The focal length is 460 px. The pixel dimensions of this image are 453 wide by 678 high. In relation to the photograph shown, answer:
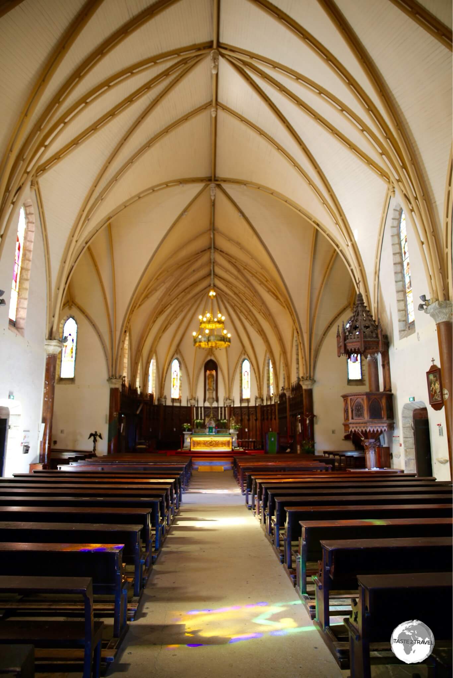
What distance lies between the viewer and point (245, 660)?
13.0 feet

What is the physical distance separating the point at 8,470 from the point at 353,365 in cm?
2014

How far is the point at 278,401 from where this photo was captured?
35.0m

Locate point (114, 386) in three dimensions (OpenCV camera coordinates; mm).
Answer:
(-6599, 2834, 27344)

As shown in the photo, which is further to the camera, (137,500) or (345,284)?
(345,284)

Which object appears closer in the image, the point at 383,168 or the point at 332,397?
the point at 383,168

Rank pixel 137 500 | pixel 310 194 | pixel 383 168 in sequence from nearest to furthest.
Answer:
pixel 137 500 → pixel 383 168 → pixel 310 194

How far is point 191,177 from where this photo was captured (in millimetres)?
23625

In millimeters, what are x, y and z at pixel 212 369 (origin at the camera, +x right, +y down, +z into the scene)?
(-1269, 2828, 42625)

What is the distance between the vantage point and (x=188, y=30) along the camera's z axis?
14930mm

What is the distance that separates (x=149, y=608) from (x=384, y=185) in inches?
591

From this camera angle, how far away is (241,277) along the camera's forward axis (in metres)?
33.4

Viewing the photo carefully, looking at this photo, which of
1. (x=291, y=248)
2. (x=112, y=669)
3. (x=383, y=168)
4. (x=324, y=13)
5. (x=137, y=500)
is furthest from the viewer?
(x=291, y=248)

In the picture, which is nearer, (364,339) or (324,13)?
(324,13)

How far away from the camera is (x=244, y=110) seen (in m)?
18.7

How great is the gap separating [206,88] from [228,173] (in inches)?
220

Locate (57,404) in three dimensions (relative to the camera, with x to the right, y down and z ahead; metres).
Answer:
(-10.08, 3.89, 27.59)

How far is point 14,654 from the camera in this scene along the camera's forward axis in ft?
7.73

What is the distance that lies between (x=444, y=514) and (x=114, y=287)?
22.9 metres

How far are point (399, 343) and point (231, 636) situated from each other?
43.4ft

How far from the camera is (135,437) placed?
107 feet

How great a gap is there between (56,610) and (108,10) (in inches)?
554

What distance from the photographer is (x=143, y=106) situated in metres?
17.2
